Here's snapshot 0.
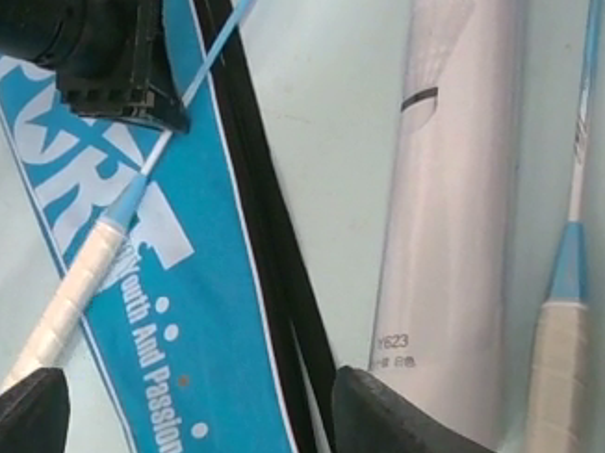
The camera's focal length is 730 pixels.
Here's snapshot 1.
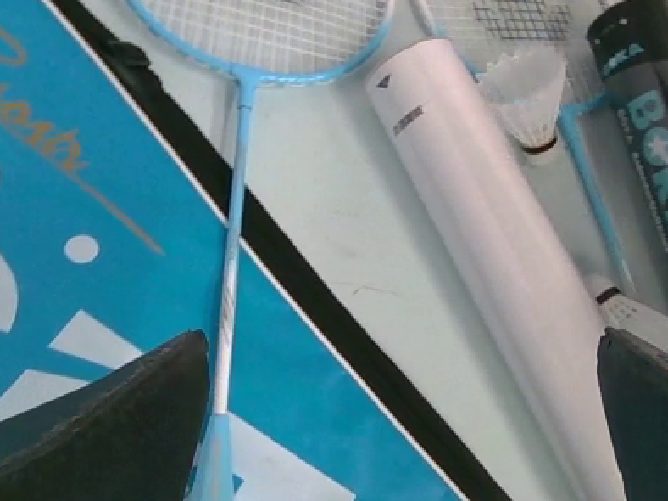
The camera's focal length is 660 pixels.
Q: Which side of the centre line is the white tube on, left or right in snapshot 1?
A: right
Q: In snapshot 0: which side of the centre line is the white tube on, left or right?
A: right
